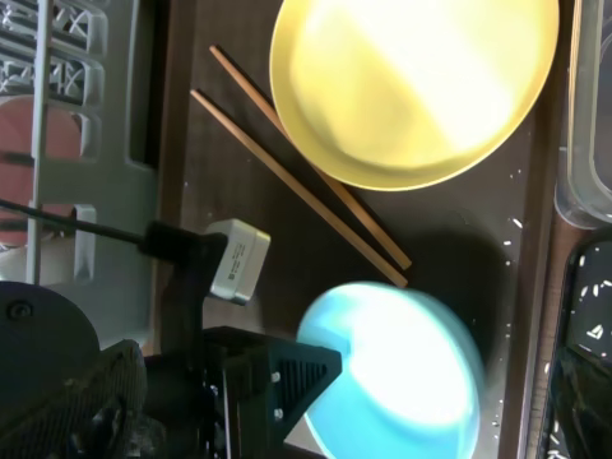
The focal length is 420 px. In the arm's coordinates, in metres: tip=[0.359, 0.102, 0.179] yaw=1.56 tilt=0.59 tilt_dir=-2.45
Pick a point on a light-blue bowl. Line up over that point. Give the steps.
Light-blue bowl: pixel (395, 409)
Going straight down, the gripper lands at: (458, 286)
Error right in the image ≈ -0.037 m
Error up in the image ≈ -0.081 m
Image right, in the arm's axes = (cos(yaw), sin(yaw)) = (cos(1.56), sin(1.56)) = (0.011, 1.000)
Image up, in the arm's axes = (-sin(yaw), cos(yaw)) = (-1.000, 0.011)
Move = error right · image right + error up · image up = -0.037 · (0.011, 1.000) + (-0.081) · (-1.000, 0.011) = (0.081, -0.038) m
Target = tip + move = (0.359, 0.102) + (0.081, -0.038) = (0.440, 0.064) m
Length of the move = √(0.081² + (-0.038)²) = 0.089 m
Lined up before the move (within 0.02 m)? 0.089 ≥ 0.02, so no
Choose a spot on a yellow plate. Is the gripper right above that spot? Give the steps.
Yellow plate: pixel (407, 77)
Going straight down, the gripper lands at: (458, 286)
Error right in the image ≈ -0.033 m
Error up in the image ≈ 0.139 m
Image right, in the arm's axes = (cos(yaw), sin(yaw)) = (cos(1.56), sin(1.56)) = (0.011, 1.000)
Image up, in the arm's axes = (-sin(yaw), cos(yaw)) = (-1.000, 0.011)
Move = error right · image right + error up · image up = -0.033 · (0.011, 1.000) + 0.139 · (-1.000, 0.011) = (-0.139, -0.031) m
Target = tip + move = (0.359, 0.102) + (-0.139, -0.031) = (0.220, 0.071) m
Length of the move = √((-0.139)² + (-0.031)²) = 0.142 m
Lined up (within 0.02 m)? 0.142 ≥ 0.02, so no
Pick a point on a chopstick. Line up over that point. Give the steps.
Chopstick: pixel (228, 125)
Going straight down, the gripper lands at: (458, 286)
Error right in the image ≈ -0.181 m
Error up in the image ≈ 0.119 m
Image right, in the arm's axes = (cos(yaw), sin(yaw)) = (cos(1.56), sin(1.56)) = (0.011, 1.000)
Image up, in the arm's axes = (-sin(yaw), cos(yaw)) = (-1.000, 0.011)
Move = error right · image right + error up · image up = -0.181 · (0.011, 1.000) + 0.119 · (-1.000, 0.011) = (-0.121, -0.180) m
Target = tip + move = (0.359, 0.102) + (-0.121, -0.180) = (0.238, -0.078) m
Length of the move = √((-0.121)² + (-0.180)²) = 0.217 m
Lined up before the move (within 0.02 m)? 0.217 ≥ 0.02, so no
